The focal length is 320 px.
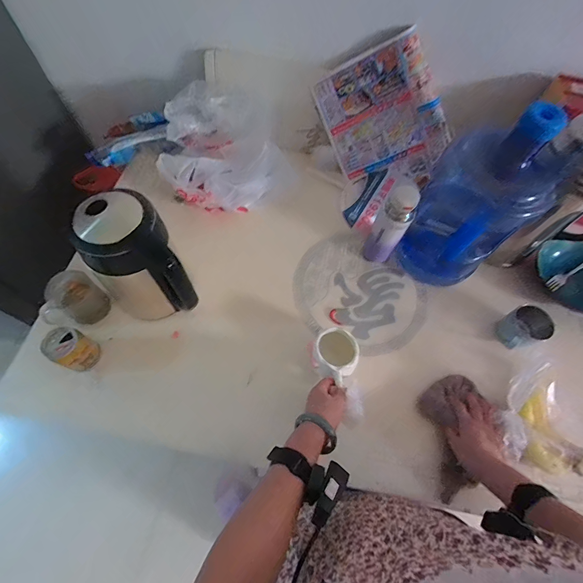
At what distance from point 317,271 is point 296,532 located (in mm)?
491

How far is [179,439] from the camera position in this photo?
60.0 cm

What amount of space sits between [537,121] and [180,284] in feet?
2.002

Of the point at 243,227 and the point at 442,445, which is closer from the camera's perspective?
the point at 442,445

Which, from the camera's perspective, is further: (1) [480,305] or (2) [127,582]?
(2) [127,582]

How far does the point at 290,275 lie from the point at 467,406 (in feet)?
1.449

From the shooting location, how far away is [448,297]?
29.66 inches

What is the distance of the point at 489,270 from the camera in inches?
31.01

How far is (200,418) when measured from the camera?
620 mm

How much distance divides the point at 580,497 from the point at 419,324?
1.344 feet

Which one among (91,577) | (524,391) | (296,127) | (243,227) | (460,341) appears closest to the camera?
(524,391)

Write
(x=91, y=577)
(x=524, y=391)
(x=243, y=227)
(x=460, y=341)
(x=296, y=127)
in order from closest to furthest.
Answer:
(x=524, y=391)
(x=460, y=341)
(x=243, y=227)
(x=296, y=127)
(x=91, y=577)

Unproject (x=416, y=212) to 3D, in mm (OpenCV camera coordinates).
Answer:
(264, -168, 684)

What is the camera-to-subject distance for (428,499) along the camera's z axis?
0.561 metres

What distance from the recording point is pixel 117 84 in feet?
3.291

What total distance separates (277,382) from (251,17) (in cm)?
87.1

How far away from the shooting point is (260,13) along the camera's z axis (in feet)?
2.556

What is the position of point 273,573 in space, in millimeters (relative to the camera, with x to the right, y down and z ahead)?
(-17, 276, 316)

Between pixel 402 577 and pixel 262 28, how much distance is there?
3.421 ft

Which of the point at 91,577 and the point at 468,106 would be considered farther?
the point at 91,577

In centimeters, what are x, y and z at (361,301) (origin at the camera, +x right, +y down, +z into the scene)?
(15.9, 2.3, 73.3)

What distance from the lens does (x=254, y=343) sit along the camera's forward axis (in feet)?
2.234

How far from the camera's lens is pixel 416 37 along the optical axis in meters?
0.664
